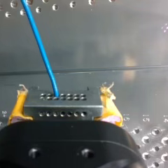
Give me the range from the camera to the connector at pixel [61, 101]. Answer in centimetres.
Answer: about 11.1 centimetres
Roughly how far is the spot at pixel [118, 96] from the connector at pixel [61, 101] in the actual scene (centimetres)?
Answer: about 13.9 centimetres
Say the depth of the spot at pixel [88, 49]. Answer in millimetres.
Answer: about 234 millimetres
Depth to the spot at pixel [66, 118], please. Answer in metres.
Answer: about 0.111 metres
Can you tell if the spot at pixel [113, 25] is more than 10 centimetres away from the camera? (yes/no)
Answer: yes
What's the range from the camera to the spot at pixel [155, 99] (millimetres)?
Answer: about 232 millimetres
